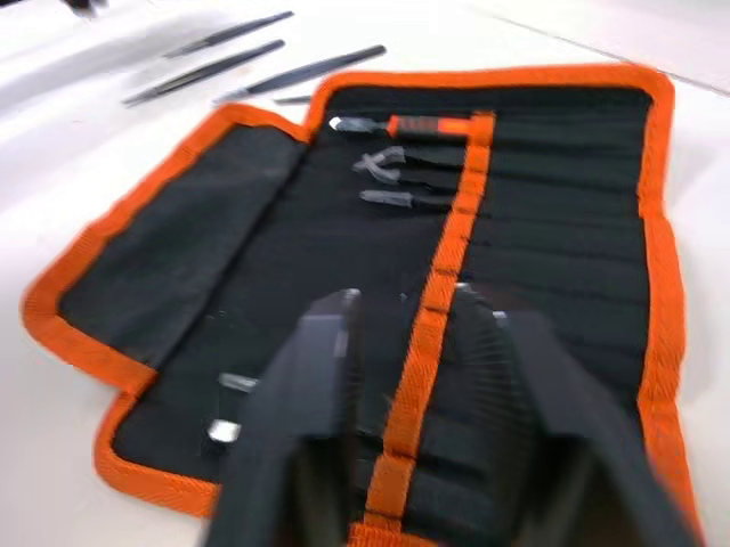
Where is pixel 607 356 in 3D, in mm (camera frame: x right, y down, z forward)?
(74, 26, 137)

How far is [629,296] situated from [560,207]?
0.049 meters

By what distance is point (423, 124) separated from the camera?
21.8 cm

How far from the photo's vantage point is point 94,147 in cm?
29.3

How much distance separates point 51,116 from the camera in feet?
1.097

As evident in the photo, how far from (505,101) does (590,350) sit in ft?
0.428

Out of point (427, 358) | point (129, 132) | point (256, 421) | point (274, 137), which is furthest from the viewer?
point (129, 132)

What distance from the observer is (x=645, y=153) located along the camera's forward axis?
0.187 metres

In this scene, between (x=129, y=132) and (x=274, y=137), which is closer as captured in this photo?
(x=274, y=137)

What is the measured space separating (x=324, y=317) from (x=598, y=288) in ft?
0.369

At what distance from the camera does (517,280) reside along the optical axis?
0.526 ft

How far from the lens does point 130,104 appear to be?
0.328 m

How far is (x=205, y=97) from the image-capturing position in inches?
12.33

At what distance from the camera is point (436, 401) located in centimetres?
13.5

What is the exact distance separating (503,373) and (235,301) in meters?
0.134

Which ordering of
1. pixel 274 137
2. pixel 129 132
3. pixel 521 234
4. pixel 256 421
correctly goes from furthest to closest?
pixel 129 132, pixel 274 137, pixel 521 234, pixel 256 421

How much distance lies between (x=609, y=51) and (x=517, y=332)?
25.7cm

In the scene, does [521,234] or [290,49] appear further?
[290,49]

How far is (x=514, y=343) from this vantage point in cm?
7.0

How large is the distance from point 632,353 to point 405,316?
0.234ft

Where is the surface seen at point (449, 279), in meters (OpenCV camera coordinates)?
(0.031, 0.003, 0.166)

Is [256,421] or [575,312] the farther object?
[575,312]

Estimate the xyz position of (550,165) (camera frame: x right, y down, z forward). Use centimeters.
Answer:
(8.1, -4.6, 19.6)
